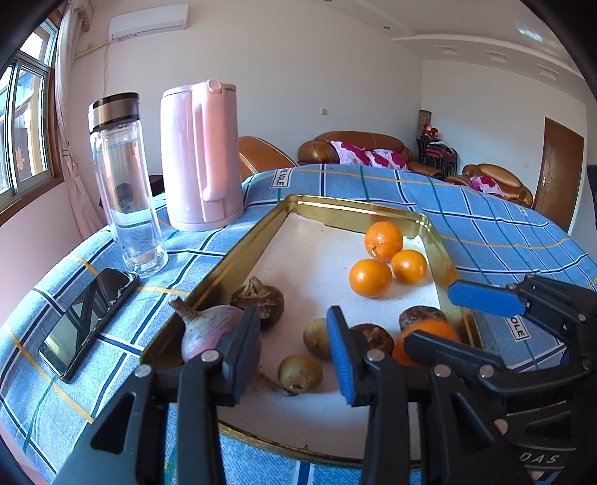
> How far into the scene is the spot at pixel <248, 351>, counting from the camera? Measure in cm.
~8.9 centimeters
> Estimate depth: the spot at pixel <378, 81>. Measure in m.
~2.566 meters
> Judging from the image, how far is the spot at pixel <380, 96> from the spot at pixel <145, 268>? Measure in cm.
~381.9 centimeters
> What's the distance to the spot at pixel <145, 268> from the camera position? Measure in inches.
~9.2 inches
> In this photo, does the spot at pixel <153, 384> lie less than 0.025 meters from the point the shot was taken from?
no
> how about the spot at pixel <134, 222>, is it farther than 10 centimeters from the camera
yes
